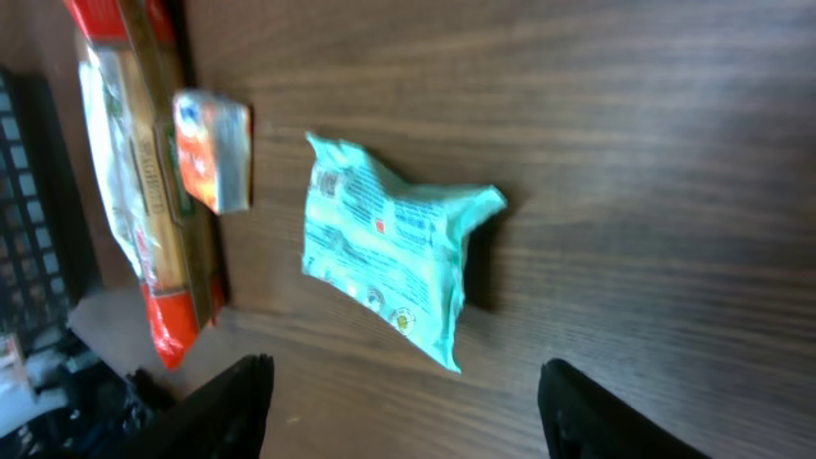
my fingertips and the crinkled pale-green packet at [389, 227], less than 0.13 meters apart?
yes

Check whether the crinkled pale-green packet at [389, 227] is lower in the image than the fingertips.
no

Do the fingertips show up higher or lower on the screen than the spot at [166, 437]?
higher

